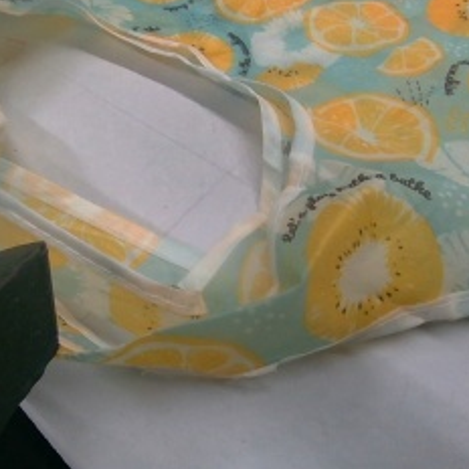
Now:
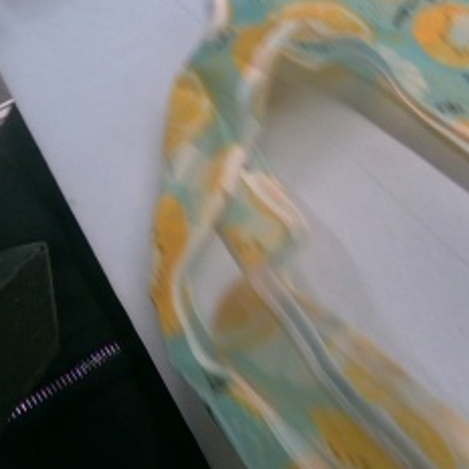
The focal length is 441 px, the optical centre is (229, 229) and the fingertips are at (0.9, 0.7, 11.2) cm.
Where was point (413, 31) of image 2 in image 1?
out of view
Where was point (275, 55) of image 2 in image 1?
out of view
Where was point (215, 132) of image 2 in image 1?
out of view
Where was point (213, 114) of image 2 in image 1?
out of view
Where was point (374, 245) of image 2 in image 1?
[91, 137]
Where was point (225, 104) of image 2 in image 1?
out of view
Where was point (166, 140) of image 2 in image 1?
out of view
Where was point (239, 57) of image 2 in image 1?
out of view
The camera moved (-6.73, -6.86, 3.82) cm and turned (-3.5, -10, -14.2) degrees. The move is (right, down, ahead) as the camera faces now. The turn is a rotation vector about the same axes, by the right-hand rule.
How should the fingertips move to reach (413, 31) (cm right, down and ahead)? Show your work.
Same point in image 1: out of view, so can't triangulate
Estimated depth ≈ 21.6 cm
Right of the camera = (x − centre x) × depth ÷ focal length = (413 − 229) × 21.6 ÷ 441 = 9.0 cm
Down from the camera = (y − centre y) × depth ÷ focal length = (31 − 229) × 21.6 ÷ 441 = -9.7 cm
Offset = (right, down, depth) − fingertips = (9.0, -9.7, 21.6) − (0.9, 0.7, 11.2) = (8.1, -10.4, 10.4) cm
Would the fingertips close on that exact spot? no
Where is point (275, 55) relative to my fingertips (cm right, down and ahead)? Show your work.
Same point in image 1: out of view, so can't triangulate
Estimated depth ≈ 17.1 cm
Right of the camera = (x − centre x) × depth ÷ focal length = (275 − 229) × 17.1 ÷ 441 = 1.8 cm
Down from the camera = (y − centre y) × depth ÷ focal length = (55 − 229) × 17.1 ÷ 441 = -6.7 cm
Offset = (right, down, depth) − fingertips = (1.8, -6.7, 17.1) − (0.9, 0.7, 11.2) = (0.9, -7.4, 5.9) cm
Would the fingertips close on that exact spot? no
